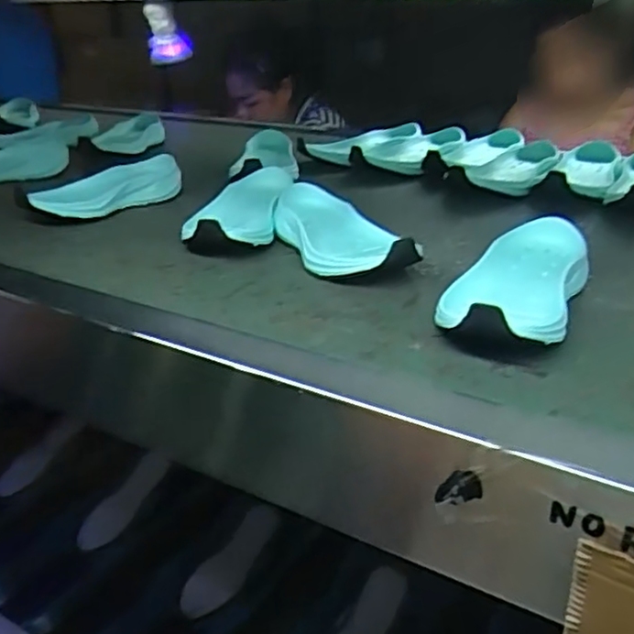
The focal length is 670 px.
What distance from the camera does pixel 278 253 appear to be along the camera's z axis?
1.996 ft

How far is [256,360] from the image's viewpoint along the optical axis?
411 millimetres

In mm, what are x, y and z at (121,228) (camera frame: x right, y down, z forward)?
(-204, -92, 699)

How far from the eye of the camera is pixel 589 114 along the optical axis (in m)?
1.33

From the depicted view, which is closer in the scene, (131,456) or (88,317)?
(88,317)

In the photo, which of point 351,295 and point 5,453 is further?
point 5,453

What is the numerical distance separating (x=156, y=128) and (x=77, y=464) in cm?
54.2

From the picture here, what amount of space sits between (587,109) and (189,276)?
1.07 meters

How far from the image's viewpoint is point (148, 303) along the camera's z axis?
1.630 feet

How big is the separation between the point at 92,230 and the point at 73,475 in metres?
0.48

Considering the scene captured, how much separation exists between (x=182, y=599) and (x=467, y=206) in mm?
568

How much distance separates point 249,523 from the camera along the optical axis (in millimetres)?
858

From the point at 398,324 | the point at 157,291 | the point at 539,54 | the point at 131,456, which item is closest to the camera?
the point at 398,324

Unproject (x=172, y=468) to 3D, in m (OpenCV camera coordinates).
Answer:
(-0.202, 0.212, 0.942)

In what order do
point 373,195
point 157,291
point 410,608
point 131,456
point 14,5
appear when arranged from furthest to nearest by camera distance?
point 14,5 > point 131,456 > point 373,195 > point 410,608 > point 157,291

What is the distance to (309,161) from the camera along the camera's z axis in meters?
0.94

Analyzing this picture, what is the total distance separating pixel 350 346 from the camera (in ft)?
1.43

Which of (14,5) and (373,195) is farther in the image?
(14,5)

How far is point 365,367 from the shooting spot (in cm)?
40.8

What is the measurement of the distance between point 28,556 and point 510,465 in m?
0.78

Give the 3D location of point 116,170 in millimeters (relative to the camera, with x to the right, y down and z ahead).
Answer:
(-225, -164, 751)

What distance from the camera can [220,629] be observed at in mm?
776

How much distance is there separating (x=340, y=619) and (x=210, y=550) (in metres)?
0.19
